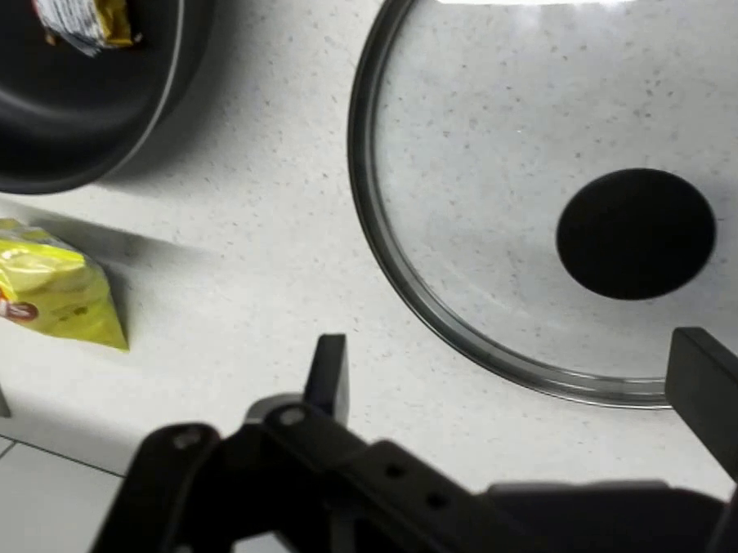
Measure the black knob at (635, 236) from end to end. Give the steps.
Real size: about 5.5 cm
Edges: (635, 168), (635, 300)
Apparent size = 300 - 168 = 132 px
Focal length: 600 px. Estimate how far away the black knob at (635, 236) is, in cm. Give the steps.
Depth = focal length * real size / apparent size = 600 * 5.5 / 132 = 25.0 cm
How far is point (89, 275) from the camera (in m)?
0.38
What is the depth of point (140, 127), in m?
0.29
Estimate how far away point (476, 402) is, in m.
0.40
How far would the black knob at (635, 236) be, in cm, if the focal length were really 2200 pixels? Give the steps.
Depth = focal length * real size / apparent size = 2200 * 5.5 / 132 = 91.7 cm
